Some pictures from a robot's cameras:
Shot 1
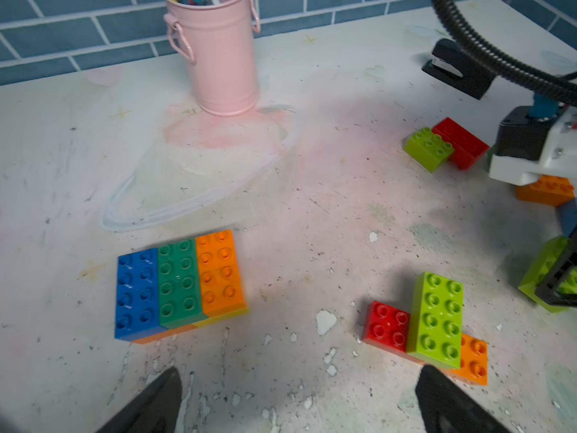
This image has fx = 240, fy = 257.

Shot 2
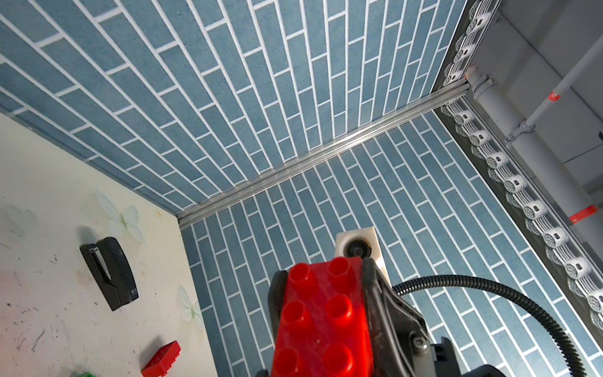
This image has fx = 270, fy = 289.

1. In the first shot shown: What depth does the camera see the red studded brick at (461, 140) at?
29.6 cm
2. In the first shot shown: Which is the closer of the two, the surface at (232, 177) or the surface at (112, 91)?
the surface at (232, 177)
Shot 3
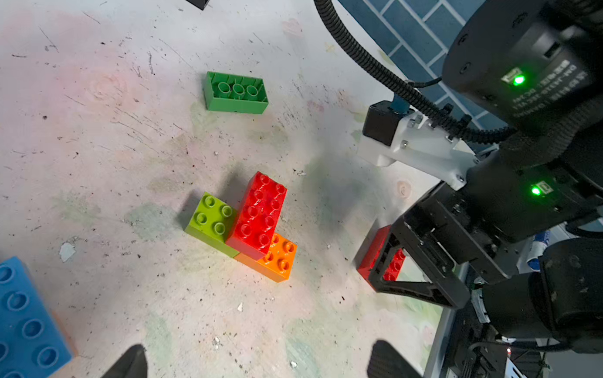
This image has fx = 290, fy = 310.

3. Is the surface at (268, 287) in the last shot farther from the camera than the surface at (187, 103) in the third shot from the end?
no
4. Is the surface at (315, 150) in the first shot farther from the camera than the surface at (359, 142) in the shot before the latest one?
no
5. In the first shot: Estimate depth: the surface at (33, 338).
21.7 cm
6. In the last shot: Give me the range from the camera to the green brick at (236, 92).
29.1 cm
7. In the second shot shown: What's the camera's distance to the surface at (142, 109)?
53.1 cm
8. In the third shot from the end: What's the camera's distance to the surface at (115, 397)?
19.3 cm
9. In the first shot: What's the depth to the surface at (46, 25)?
38.6 cm
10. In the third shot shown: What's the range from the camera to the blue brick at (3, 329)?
13.3 cm
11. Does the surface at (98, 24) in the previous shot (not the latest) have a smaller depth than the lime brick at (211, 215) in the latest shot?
no
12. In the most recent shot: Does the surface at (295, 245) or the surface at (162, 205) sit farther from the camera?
the surface at (295, 245)
